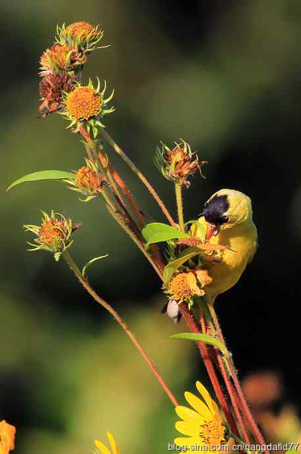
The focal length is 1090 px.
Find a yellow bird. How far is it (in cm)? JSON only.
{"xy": [229, 233], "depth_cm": 88.7}
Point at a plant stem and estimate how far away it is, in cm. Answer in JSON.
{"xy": [119, 322], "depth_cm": 63.9}
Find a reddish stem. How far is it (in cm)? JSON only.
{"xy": [238, 387], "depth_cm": 60.9}
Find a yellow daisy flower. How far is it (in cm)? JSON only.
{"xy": [199, 424], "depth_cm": 63.7}
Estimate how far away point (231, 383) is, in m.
0.621
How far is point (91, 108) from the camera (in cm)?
62.0
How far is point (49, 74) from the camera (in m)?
0.634
